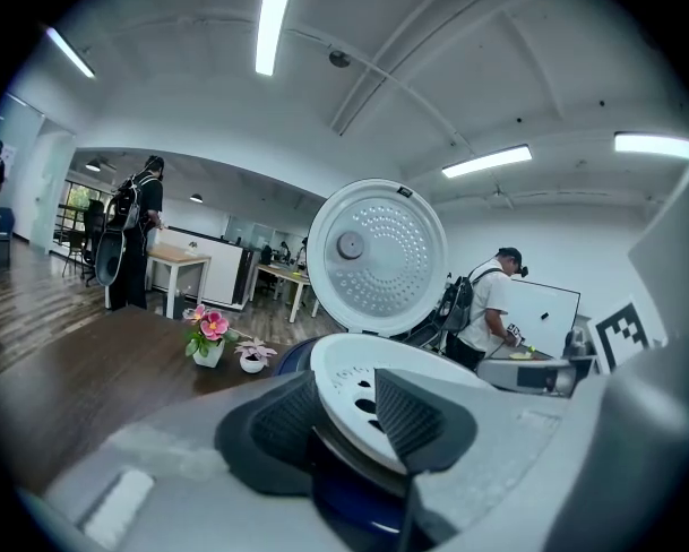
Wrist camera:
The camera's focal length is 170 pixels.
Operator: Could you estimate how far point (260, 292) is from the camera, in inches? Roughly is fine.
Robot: Around 147 inches.
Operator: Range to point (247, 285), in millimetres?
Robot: Around 2553 millimetres.
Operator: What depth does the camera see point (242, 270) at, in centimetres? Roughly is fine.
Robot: Around 235 centimetres.
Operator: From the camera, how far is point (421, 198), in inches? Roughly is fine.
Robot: Around 11 inches.
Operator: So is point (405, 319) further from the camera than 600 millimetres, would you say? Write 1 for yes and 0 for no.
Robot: 0
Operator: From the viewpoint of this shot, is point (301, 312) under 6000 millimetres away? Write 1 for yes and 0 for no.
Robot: 1
